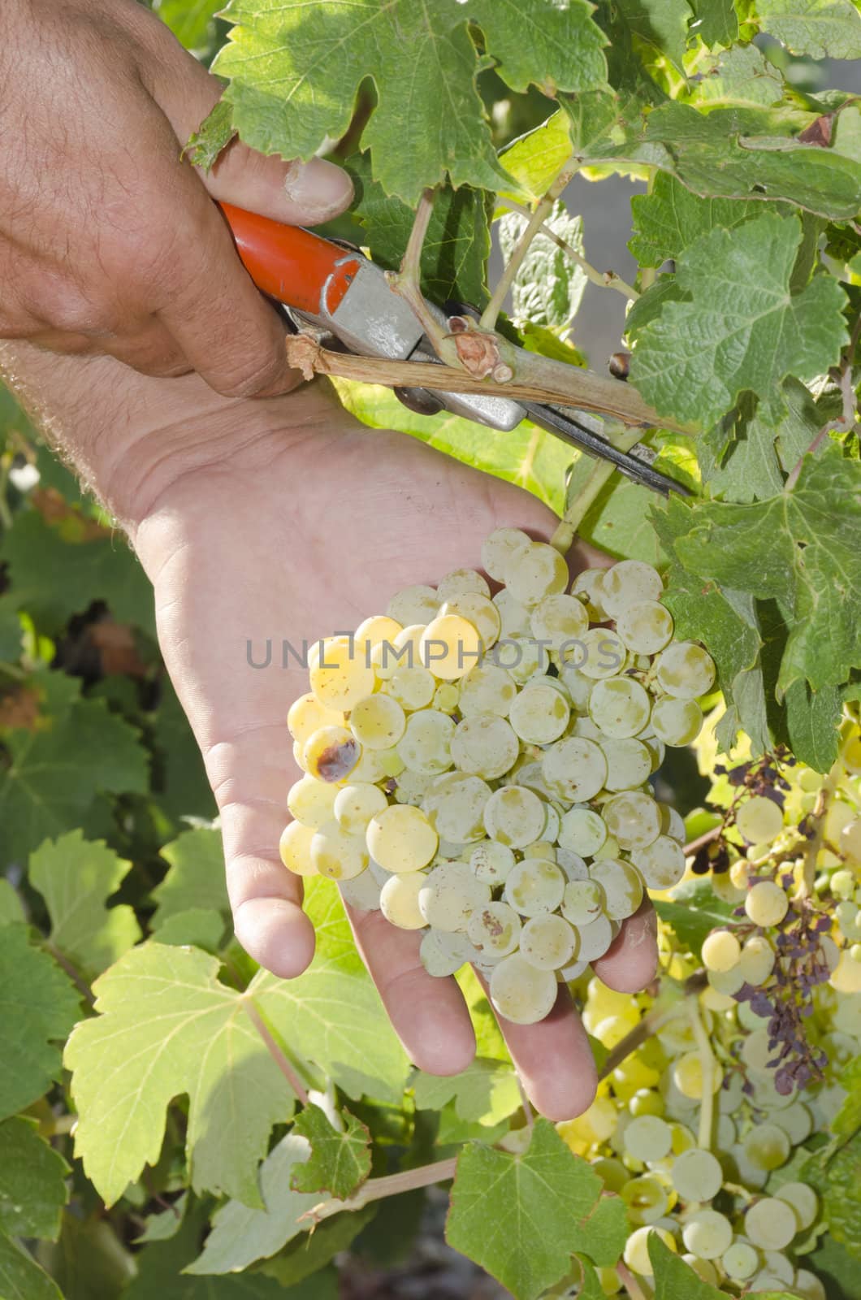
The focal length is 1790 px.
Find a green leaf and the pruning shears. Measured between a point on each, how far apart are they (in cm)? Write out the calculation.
Green leaf: at (166, 1063), depth ≈ 51.2 cm
Pruning shears: at (400, 335), depth ≈ 44.1 cm
Gap across the image ≈ 20.7 cm
Depth gap = 51.2 - 44.1 = 7.1 cm
Total distance = √(gap across the image² + depth gap²) = √(20.7² + 7.1²) = 21.9 cm
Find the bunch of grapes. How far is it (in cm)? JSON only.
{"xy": [499, 764], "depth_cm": 41.1}
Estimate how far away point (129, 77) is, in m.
0.436
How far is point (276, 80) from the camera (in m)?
0.372
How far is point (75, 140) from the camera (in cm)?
43.1
